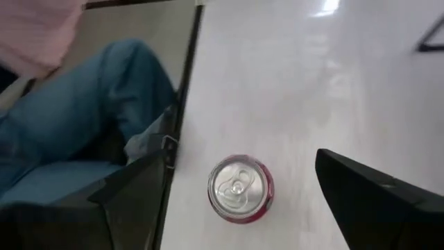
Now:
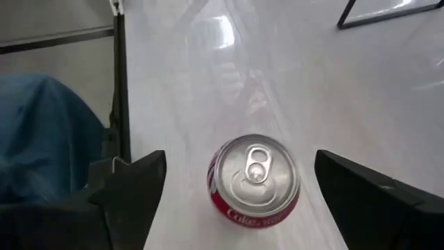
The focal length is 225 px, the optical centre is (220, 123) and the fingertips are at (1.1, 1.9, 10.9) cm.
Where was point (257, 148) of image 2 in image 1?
[242, 168]
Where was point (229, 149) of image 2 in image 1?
[224, 165]
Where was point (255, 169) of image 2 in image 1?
[236, 184]
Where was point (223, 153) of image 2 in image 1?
[219, 167]
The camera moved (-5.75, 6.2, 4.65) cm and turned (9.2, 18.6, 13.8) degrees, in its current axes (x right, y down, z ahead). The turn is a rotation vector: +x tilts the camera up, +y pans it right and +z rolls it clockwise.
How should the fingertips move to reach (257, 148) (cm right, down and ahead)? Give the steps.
Same point in image 1: (242, 168)
Lens distortion: small
With the camera's turn undone = (242, 168) rotated by (-9.2, -18.6, -13.8) degrees = (183, 210)
Shift in x = 183 - 257 = -74 px
Pixels from centre = 183 - 220 = -37 px
Depth = (focal length × move right - pixels from centre × move ahead) / shift = (225 × (-5.75) - (-37) × 4.65) / (-74) = (-1293.75 - (-172.05)) / (-74) = -1121.7 / (-74) = 15.2 cm
Right of the camera = (x - centre x) × depth / focal length = (257 - 220) × 15.2 / 225 = 2.5 cm
Down from the camera = (y - centre y) × depth / focal length = (148 - 123) × 15.2 / 225 = 1.7 cm
Offset = (right, down, depth) - fingertips = (2.5, 1.7, 15.2) - (1.1, 1.9, 10.9) = (1.4, -0.2, 4.3) cm
Is that point where the fingertips would close? no
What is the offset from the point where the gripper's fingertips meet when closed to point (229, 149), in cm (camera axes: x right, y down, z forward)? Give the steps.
Same point in image 1: (224, 165)
Lens distortion: small
With the camera's turn undone = (224, 165) rotated by (-9.2, -18.6, -13.8) degrees = (164, 213)
Shift in x = 164 - 229 = -65 px
Pixels from centre = 164 - 220 = -56 px
Depth = (focal length × move right - pixels from centre × move ahead) / shift = (225 × (-5.75) - (-56) × 4.65) / (-65) = (-1293.75 - (-260.4)) / (-65) = -1033.35 / (-65) = 15.9 cm
Right of the camera = (x - centre x) × depth / focal length = (229 - 220) × 15.9 / 225 = 0.6 cm
Down from the camera = (y - centre y) × depth / focal length = (149 - 123) × 15.9 / 225 = 1.8 cm
Offset = (right, down, depth) - fingertips = (0.6, 1.8, 15.9) - (1.1, 1.9, 10.9) = (-0.5, -0.1, 5.0) cm
Is that point where the fingertips would close? no
